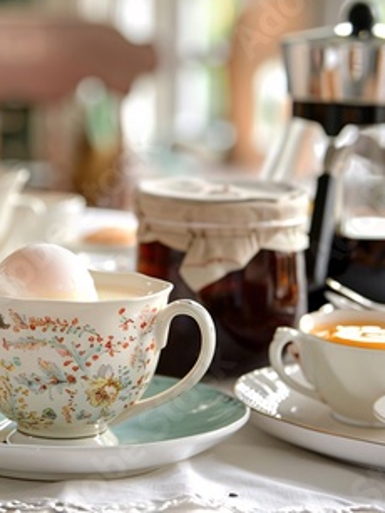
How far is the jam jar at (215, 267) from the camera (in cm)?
101.5
